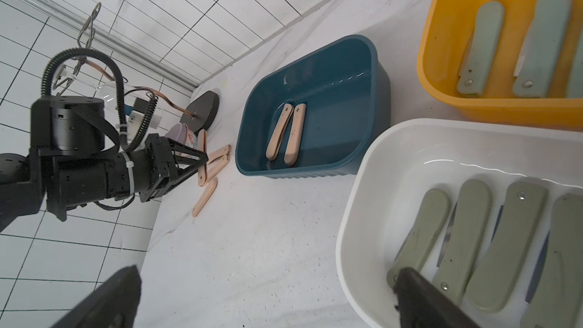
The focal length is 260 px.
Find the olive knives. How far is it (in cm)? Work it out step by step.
Position in the image: (508, 246)
Edge pixels: (480, 309), (534, 183)
Size in pixels = √((534 − 480)² + (309 − 183)²) = 137 px
Actual size ≈ 9.9 cm
Distance from the camera = focal length × actual size ÷ size in pixels = 260 × 9.9 ÷ 137 = 18.8 cm
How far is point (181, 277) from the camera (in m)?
0.556
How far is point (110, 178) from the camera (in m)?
0.333
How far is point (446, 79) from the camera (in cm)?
26.3
